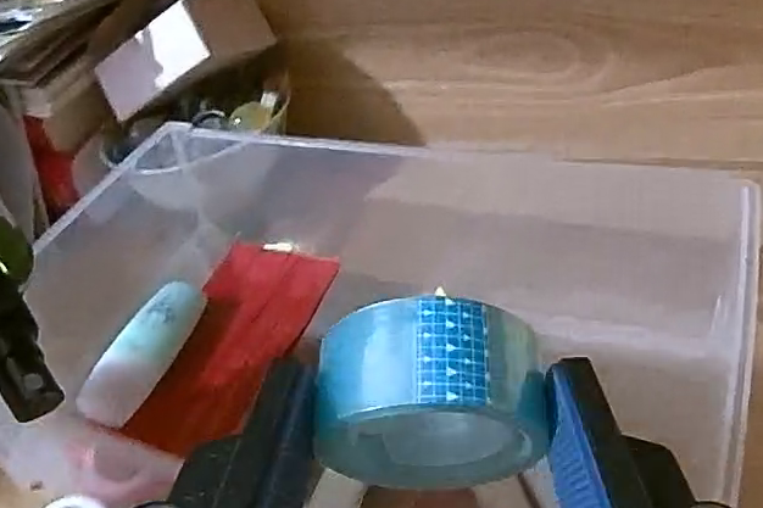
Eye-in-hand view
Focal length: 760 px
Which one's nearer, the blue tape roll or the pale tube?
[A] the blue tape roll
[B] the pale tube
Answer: [A] the blue tape roll
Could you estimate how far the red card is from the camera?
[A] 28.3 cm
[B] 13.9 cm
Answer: [A] 28.3 cm
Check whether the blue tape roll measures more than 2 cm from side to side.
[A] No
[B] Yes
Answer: [B] Yes
